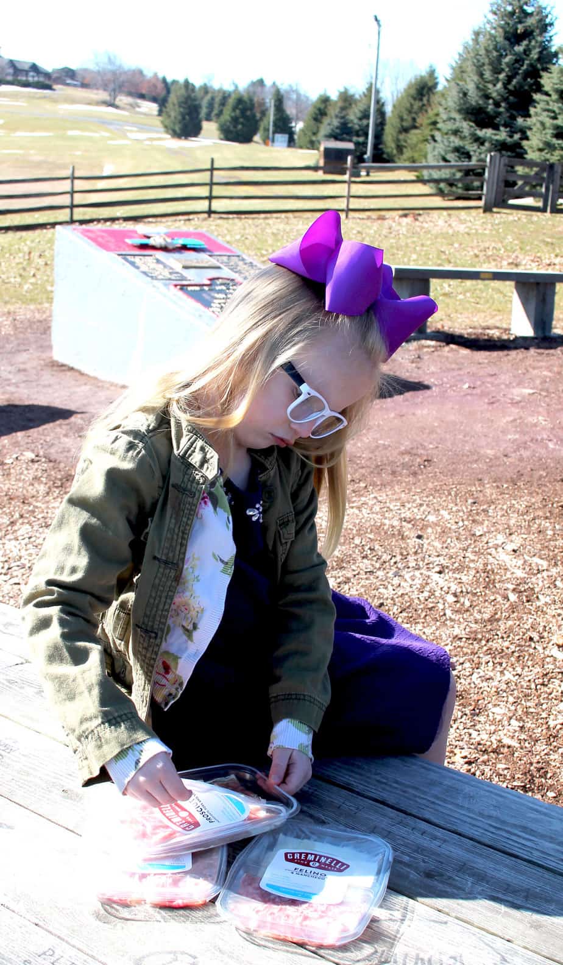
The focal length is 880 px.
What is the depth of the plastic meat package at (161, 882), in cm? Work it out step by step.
Opposite edges: (97, 892), (225, 875)
Actual span ≈ 20.0 cm
Span in the image = sqrt((225 - 97)^2 + (892 - 875)^2) = 129 px
Distance = focal length * actual span / span in the image = 880 * 20.0 / 129 = 136.4 cm
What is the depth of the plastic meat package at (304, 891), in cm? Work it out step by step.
Opposite edges: (232, 864), (381, 901)
Actual span ≈ 24.0 cm
Span in the image = sqrt((381 - 232)^2 + (901 - 864)^2) = 154 px
Distance = focal length * actual span / span in the image = 880 * 24.0 / 154 = 137.1 cm
